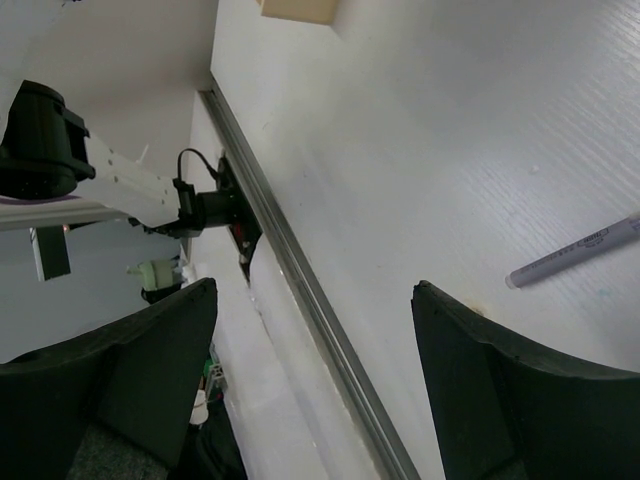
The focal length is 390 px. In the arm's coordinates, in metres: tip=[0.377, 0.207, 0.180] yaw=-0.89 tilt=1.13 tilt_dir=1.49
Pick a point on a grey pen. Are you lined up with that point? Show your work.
Grey pen: at (618, 234)
Spot straight below the gripper: (545, 240)
Offset right in the image ≈ 0.038 m
Offset up in the image ≈ 0.010 m
Image right, in the arm's axes = (cos(yaw), sin(yaw)) = (cos(-0.89), sin(-0.89)) = (0.629, -0.777)
Image up, in the arm's axes = (-sin(yaw), cos(yaw)) = (0.777, 0.629)
Move = offset right * image right + offset up * image up = 0.038 * (0.629, -0.777) + 0.010 * (0.777, 0.629) = (0.032, -0.023) m
Goal = tip + move = (0.377, 0.207) + (0.032, -0.023) = (0.409, 0.184) m
Distance to move = sqrt(0.032^2 + (-0.023)^2) = 0.039 m
Lined up (within 0.02 m)? 0.039 >= 0.02, so no
